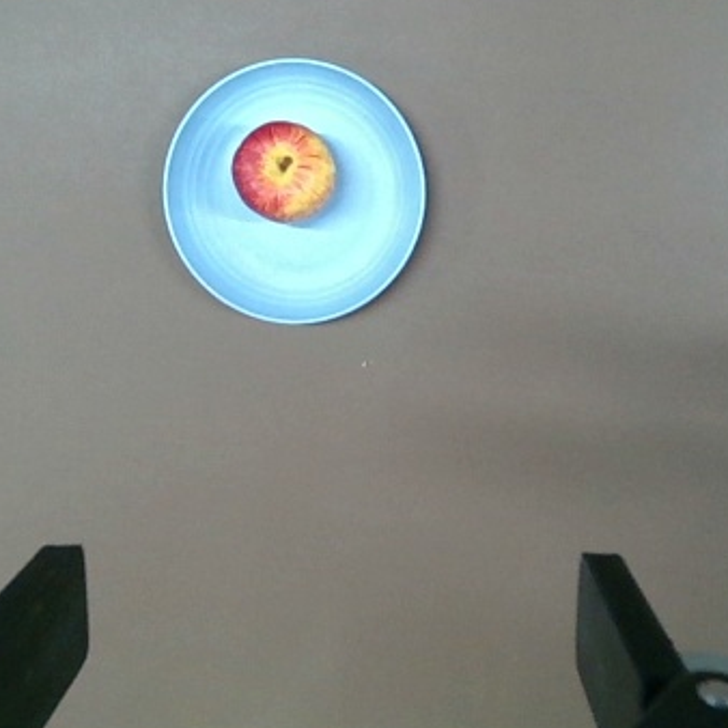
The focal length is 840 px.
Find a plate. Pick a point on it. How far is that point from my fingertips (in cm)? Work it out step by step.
Where the fingertips would meet: pixel (333, 602), depth: about 16.4 cm
Plate: pixel (309, 272), depth: about 64.9 cm
Forward = object depth - fingertip depth = 64.9 - 16.4 = 48.5 cm
Right of the fingertips: about -4.9 cm
Down from the fingertips: about -7.3 cm
Total distance = sqrt(forward^2 + right^2 + down^2) = sqrt(48.5^2 + (-4.9)^2 + (-7.3)^2) = 49.3 cm
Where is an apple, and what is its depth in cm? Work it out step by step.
Location: (281, 169)
Edges: (233, 171), (334, 171)
Size in the image = 334 - 233 = 101 px
True size: about 7.1 cm
Distance from the camera = focal length * true size / size in the image = 840 * 7.1 / 101 = 59.0 cm
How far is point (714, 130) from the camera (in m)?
0.63
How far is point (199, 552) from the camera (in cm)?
68.8
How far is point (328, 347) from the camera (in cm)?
66.5
